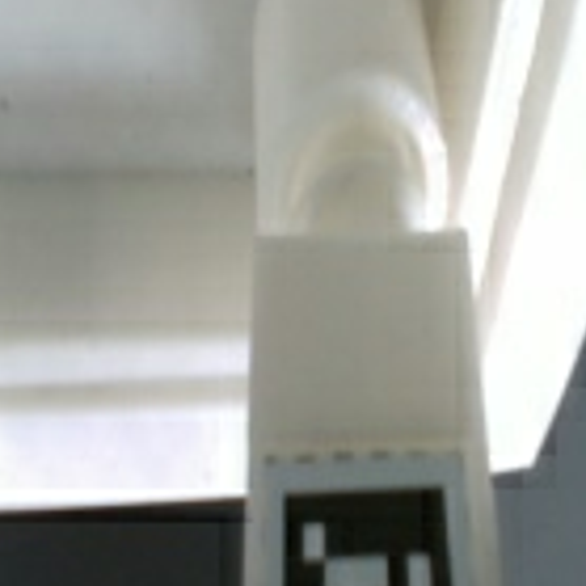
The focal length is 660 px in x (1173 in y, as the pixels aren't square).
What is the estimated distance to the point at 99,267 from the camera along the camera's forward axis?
5.20 inches

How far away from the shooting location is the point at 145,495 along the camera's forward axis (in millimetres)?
147

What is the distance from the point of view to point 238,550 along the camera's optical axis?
218 millimetres

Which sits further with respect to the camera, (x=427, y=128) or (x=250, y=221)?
(x=250, y=221)

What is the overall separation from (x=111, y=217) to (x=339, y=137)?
0.180ft

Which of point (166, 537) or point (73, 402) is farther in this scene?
point (166, 537)

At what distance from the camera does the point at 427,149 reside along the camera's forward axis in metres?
0.107

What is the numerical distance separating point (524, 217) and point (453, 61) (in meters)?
0.020

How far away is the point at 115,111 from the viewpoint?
13.5cm

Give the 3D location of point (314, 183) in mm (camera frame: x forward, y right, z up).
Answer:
(105, 3, 10)

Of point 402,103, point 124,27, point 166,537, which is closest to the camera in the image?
point 402,103

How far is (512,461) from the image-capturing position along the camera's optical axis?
6.00 inches

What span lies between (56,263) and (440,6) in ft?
0.258

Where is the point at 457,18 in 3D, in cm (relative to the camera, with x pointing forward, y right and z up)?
(11.7, 2.9, 2.7)

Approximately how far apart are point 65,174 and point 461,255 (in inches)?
3.54

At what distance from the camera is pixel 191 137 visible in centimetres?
13.8

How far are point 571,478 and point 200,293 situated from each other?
14.1 cm

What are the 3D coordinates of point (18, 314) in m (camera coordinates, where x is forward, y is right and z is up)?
(0.127, -0.051, -0.002)

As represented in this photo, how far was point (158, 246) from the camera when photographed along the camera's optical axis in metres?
0.135

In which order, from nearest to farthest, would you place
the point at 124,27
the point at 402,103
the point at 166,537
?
the point at 402,103
the point at 124,27
the point at 166,537

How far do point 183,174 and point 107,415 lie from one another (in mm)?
32

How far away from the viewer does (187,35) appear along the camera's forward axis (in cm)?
12.8

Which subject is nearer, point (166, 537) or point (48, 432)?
point (48, 432)
